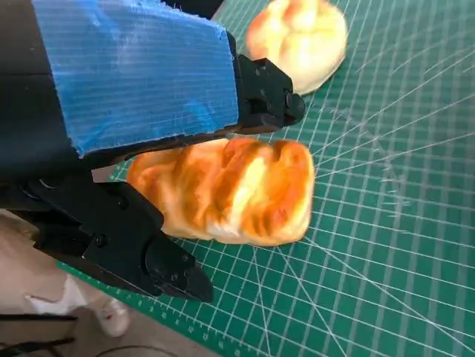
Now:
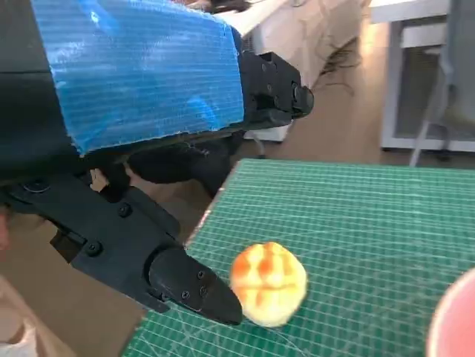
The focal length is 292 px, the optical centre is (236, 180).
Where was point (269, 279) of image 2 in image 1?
[297, 22]
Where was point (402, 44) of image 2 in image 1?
out of view
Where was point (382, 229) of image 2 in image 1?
out of view
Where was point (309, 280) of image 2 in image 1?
[349, 47]
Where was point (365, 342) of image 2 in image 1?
[428, 90]
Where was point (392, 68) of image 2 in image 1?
out of view
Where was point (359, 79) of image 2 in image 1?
out of view
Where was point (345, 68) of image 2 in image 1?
out of view
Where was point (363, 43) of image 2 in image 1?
out of view
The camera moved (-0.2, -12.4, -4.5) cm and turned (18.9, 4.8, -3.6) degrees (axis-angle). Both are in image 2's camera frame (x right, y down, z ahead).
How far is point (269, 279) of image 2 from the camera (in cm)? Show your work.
In image 1: (297, 22)
Lens distortion: small
Without the rotation = (297, 22) rotated by (-18.9, -4.8, 3.6) degrees = (272, 135)
Shift in y = 135 − 279 = -144 px
Pixels from centre = 135 − 180 = -45 px
Depth = (focal length × move down − pixels from centre × move ahead) ÷ shift = (292 × (-12.4) − (-45) × (-4.5)) ÷ (-144) = (-3620.8 − 202.5) ÷ (-144) = -3823.3 ÷ (-144) = 26.6 cm
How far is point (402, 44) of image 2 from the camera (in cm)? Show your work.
In image 1: out of view, so can't triangulate
Estimated depth ≈ 100.1 cm
